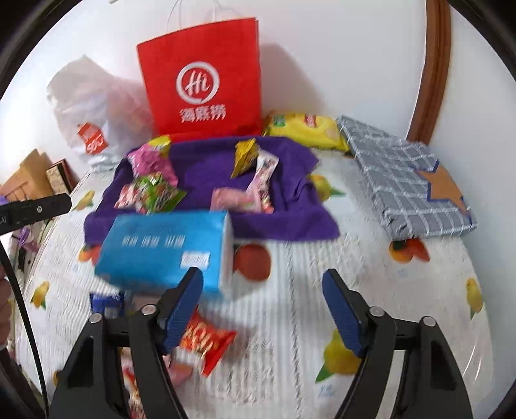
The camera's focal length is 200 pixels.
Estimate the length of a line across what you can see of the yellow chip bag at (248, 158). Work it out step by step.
True span ≈ 3.5 cm
Opposite edges: (235, 157), (256, 160)
Span in the image = √((256 − 235)² + (160 − 157)²) = 21 px
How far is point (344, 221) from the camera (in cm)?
26.4
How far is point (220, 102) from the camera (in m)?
0.314
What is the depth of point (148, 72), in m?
0.252
